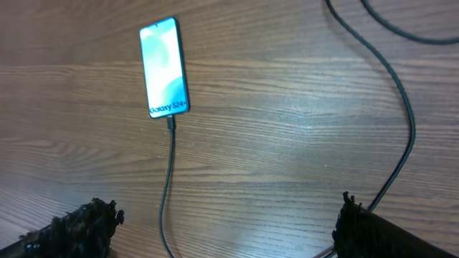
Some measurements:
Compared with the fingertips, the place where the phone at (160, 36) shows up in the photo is higher.
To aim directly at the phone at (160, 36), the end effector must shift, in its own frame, up.
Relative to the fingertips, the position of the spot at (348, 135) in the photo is higher.
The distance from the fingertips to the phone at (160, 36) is 364 millimeters.
